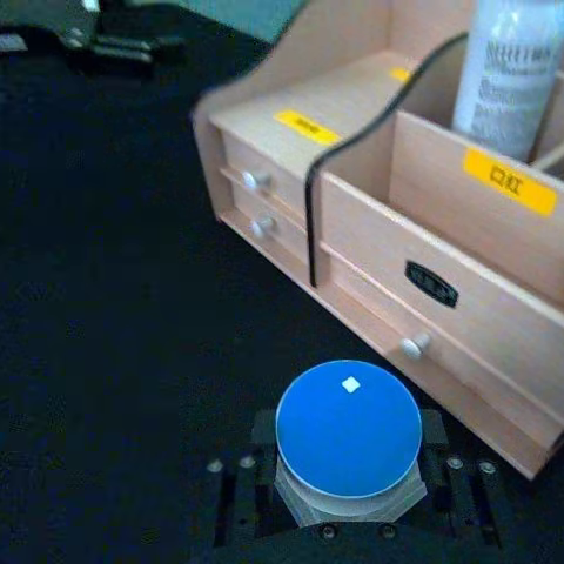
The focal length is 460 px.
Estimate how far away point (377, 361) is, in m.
0.272
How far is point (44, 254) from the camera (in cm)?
33.5
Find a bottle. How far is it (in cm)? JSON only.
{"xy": [518, 35], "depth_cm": 20.2}
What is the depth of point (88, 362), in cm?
27.1
